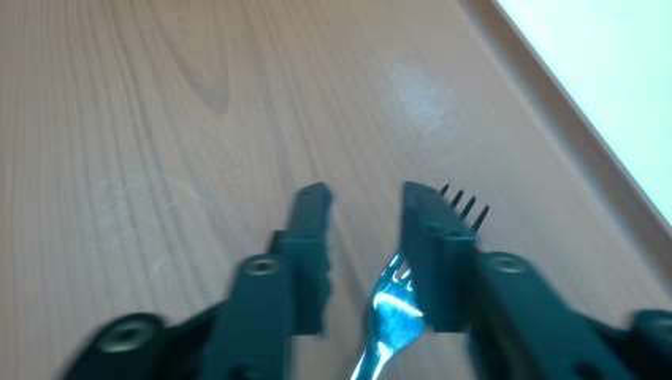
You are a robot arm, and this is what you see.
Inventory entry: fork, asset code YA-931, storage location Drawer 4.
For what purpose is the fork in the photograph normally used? It is normally used for picking up food and bringing it to the mouth.
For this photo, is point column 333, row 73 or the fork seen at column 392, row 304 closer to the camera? the fork seen at column 392, row 304
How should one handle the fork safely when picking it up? It should be grasped by the handle, with the pointed tines directed away from people.
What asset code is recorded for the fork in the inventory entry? The asset code recorded for the fork is YA-931.
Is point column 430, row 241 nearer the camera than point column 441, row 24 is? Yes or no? yes
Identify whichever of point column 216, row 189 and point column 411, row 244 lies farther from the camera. point column 216, row 189
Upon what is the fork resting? A wood-grained surface.
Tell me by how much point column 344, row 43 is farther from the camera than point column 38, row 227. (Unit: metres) approximately 0.036 meters
